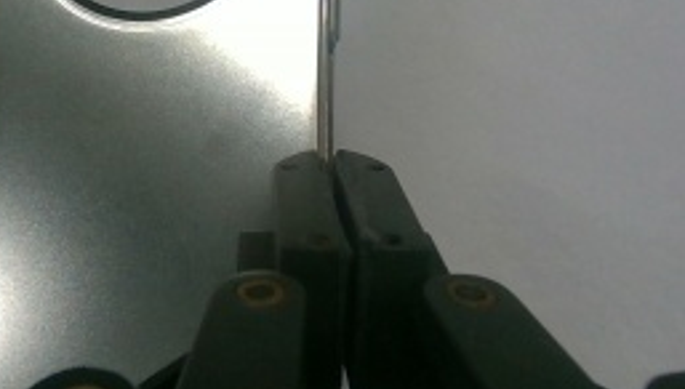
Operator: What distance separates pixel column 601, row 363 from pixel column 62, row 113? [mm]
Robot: roughly 127 millimetres
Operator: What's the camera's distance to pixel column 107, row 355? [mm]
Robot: roughly 91 millimetres
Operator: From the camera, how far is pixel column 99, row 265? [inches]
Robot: roughly 3.6 inches
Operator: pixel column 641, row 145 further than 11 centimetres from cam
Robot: yes
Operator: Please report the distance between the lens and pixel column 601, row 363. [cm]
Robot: roughly 14.1 centimetres
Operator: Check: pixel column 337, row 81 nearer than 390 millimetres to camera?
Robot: yes
